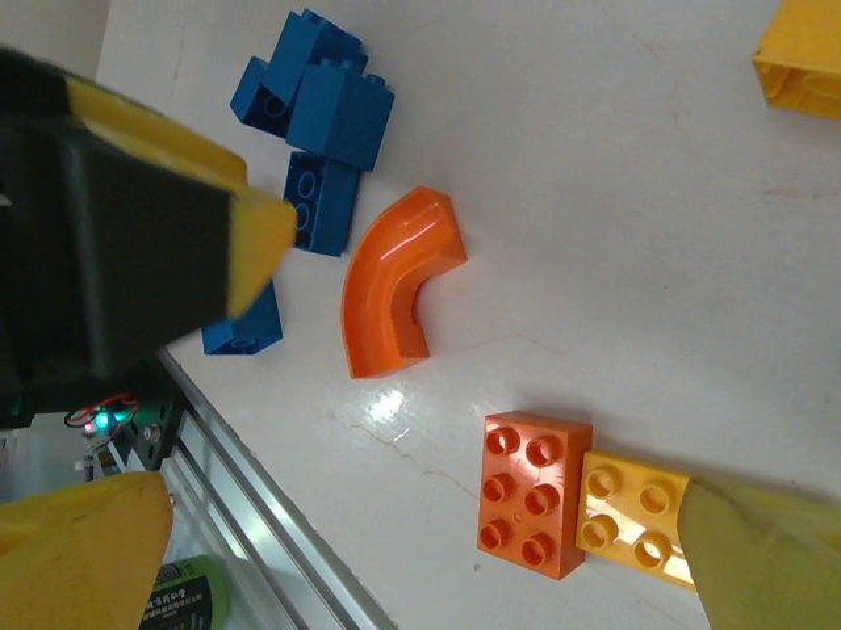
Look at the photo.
Which side of the orange arch located at (388, 282) would I tap, left or right as seen in the image, to move it farther from the orange brick located at (532, 492)? -> right
An arrow in the image starts at the orange brick located at (532, 492) and ends at the orange arch located at (388, 282). Ignoring vertical movement, which way does it point, left or right? -> left
If the arm reached for the image centre instead of the yellow brick located at (631, 512), which way would it need to shift to reach the yellow brick located at (631, 512), left or right? -> right
Which side edge of the image is the yellow brick located at (631, 512) close to, right or left? -> right
